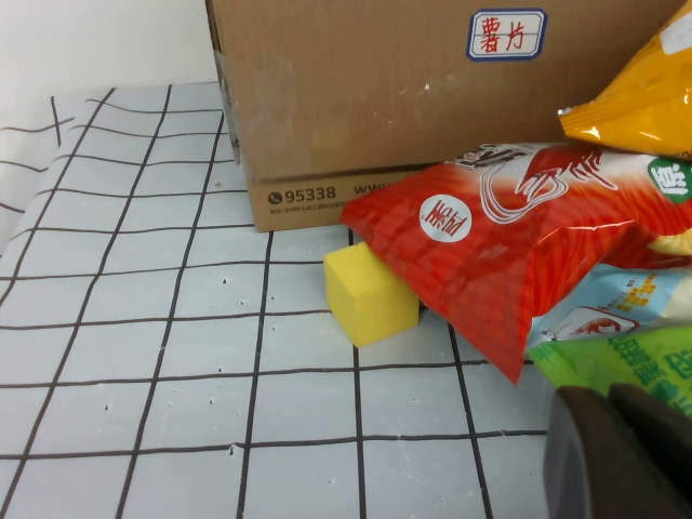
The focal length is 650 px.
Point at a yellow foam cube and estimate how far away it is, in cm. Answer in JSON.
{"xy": [370, 293], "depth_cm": 28.7}
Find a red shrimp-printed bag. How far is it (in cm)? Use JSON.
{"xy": [519, 239], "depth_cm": 23.4}
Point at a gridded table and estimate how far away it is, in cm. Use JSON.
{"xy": [131, 325], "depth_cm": 32.8}
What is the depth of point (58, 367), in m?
0.309
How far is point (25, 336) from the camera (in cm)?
32.6
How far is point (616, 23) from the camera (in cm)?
32.0
